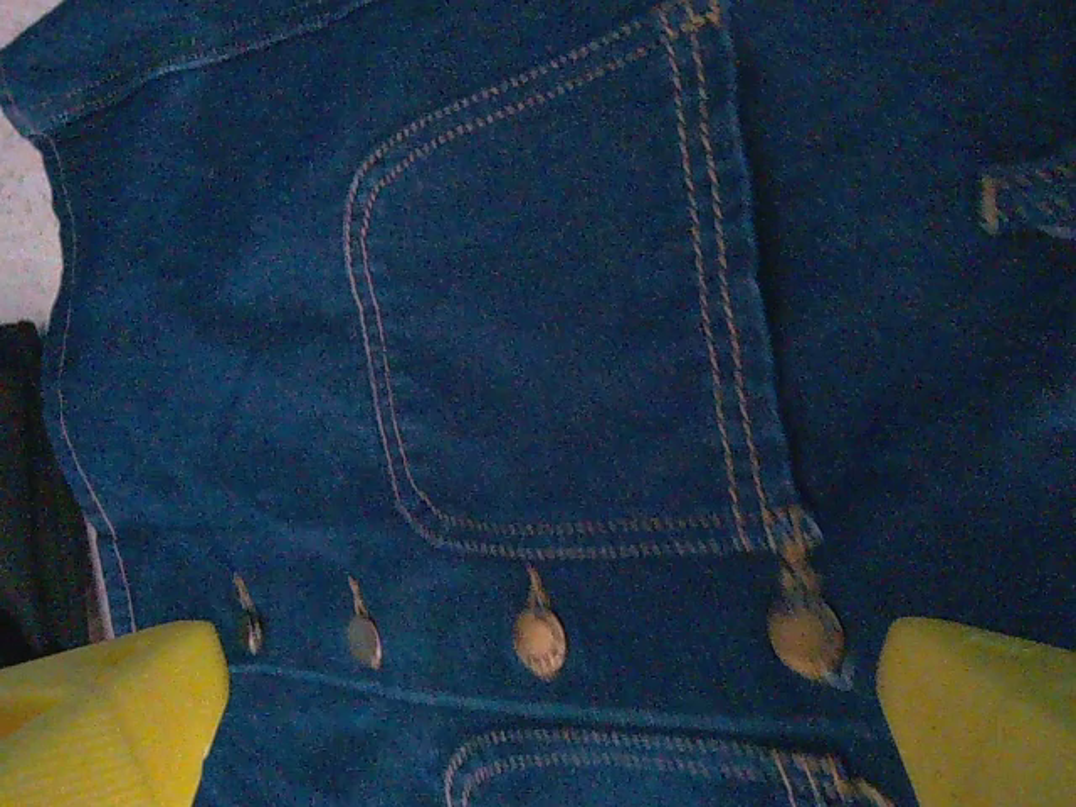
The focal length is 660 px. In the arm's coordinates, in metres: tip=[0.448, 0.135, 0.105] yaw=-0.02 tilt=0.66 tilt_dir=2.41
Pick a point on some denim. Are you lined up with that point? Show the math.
Denim: pixel (626, 295)
Going straight down, the gripper lands at: (710, 537)
Gap right in the picture ~ -0.022 m
Gap up in the picture ~ 0.060 m
Picture right, in the arm's axes = (cos(yaw), sin(yaw)) = (cos(-0.02), sin(-0.02)) = (1.000, -0.020)
Picture up, in the arm's axes = (-sin(yaw), cos(yaw)) = (0.020, 1.000)
Move = gap right * picture right + gap up * picture up = -0.022 * (1.000, -0.020) + 0.060 * (0.020, 1.000) = (-0.021, 0.060) m
Goal = tip + move = (0.448, 0.135) + (-0.021, 0.060) = (0.427, 0.195) m
Distance to move = sqrt((-0.021)**2 + 0.060**2) = 0.064 m
Lined up (within 0.02 m)? 0.064 >= 0.02, so no
